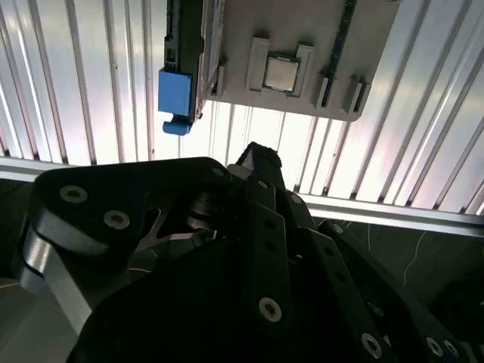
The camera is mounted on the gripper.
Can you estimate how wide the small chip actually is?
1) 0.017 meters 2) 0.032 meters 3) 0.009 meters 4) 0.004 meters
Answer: 2
